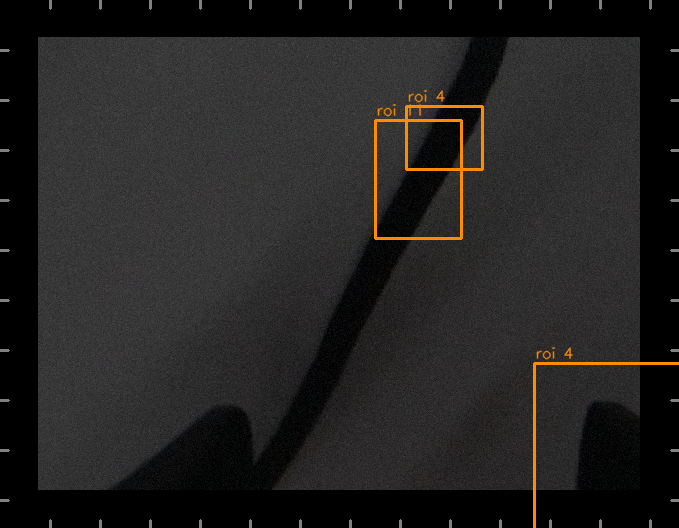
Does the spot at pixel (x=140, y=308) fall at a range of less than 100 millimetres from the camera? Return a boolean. False
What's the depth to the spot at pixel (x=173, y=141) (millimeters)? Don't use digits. One hundred sixty-six millimetres
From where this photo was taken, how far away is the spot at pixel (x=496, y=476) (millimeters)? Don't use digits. One hundred seventy-one millimetres
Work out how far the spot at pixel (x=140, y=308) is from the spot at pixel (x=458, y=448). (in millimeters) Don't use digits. Seventy-seven millimetres
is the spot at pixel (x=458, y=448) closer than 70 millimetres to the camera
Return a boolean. False
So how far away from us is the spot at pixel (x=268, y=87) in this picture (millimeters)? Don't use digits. One hundred sixty-five millimetres
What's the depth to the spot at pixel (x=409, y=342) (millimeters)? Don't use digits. One hundred sixty-nine millimetres
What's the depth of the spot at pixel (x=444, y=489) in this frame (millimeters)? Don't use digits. One hundred seventy-one millimetres
